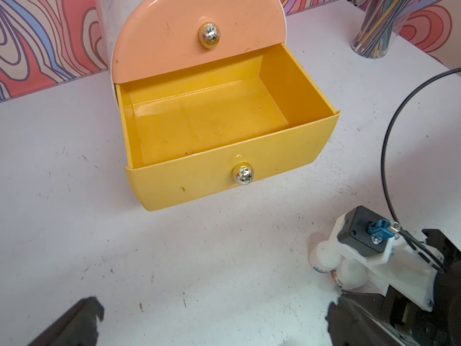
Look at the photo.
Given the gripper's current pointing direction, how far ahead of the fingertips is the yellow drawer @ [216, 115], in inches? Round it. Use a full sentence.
Counting only the direction the gripper points, the yellow drawer @ [216, 115] is ahead of the jaw tips by 12 in.
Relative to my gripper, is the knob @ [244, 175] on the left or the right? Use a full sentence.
Relative to the gripper, the knob @ [244, 175] is on the right.
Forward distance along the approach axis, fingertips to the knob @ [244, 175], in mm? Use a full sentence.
Along the gripper's pointing direction, the knob @ [244, 175] lies ahead of the fingertips by 167 mm.
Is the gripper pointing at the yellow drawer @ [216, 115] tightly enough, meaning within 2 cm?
Yes.
